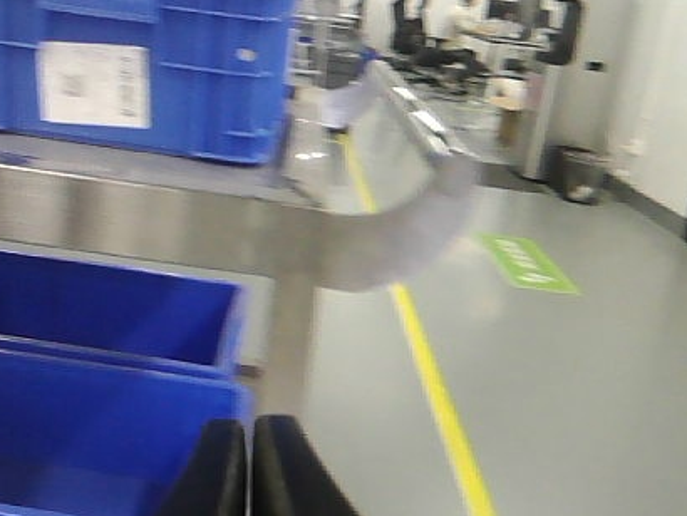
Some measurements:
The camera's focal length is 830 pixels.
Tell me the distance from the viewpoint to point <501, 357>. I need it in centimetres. 265.8 centimetres
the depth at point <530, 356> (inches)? 106.1 inches
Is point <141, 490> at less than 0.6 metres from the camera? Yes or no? no
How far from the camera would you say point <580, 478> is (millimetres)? 2036 millimetres
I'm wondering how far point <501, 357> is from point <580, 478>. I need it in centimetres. 65.9 centimetres
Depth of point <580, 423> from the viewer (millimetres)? 2318 millimetres
